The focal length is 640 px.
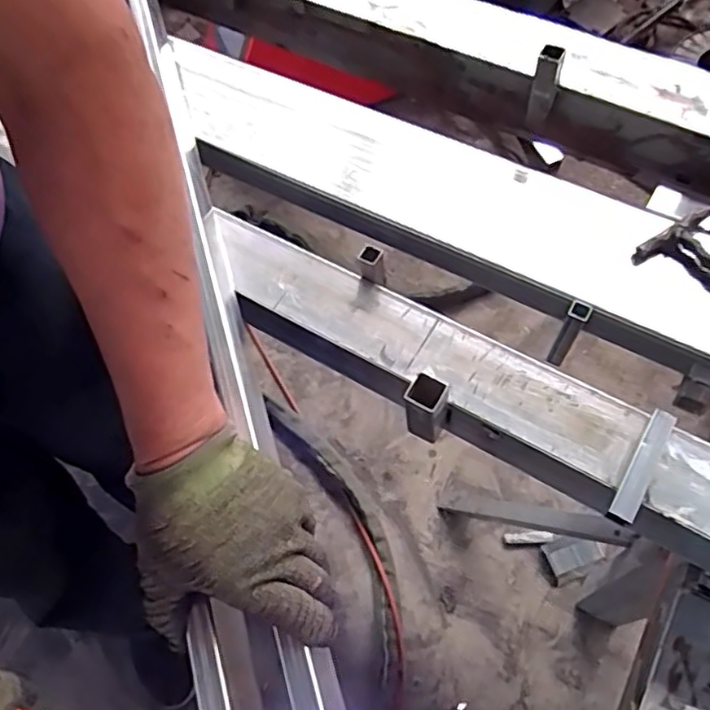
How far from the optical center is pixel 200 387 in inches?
16.15

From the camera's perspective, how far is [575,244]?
2.408ft

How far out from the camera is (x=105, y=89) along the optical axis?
1.047 feet

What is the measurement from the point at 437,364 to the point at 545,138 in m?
0.390

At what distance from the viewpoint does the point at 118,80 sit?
12.68 inches

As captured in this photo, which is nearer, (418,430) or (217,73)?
(418,430)

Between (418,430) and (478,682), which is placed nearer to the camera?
(418,430)

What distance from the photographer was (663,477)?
53.7cm

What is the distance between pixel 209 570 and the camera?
1.303 ft

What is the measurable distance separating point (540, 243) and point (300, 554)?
500mm

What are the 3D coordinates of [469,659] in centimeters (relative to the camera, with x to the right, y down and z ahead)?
(20.6, 54.9, 114.7)

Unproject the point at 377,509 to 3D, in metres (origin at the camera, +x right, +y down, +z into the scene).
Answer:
(0.045, 0.308, 1.271)

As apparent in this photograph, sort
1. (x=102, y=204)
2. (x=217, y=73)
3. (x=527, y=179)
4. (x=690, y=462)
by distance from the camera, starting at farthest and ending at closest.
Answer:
(x=217, y=73) → (x=527, y=179) → (x=690, y=462) → (x=102, y=204)

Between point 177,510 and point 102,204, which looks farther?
point 177,510

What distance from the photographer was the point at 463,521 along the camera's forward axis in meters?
1.246

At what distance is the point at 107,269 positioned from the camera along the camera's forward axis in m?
0.360

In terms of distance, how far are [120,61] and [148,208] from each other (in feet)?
0.248

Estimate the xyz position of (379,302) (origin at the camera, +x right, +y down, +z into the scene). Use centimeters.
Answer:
(2.5, -5.3, 63.8)

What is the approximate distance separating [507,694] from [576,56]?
3.340ft

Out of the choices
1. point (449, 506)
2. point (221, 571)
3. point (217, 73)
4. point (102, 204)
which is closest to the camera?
point (102, 204)

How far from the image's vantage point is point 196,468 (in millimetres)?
413

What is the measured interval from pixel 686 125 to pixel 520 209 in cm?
19.9

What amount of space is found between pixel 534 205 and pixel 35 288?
0.536m
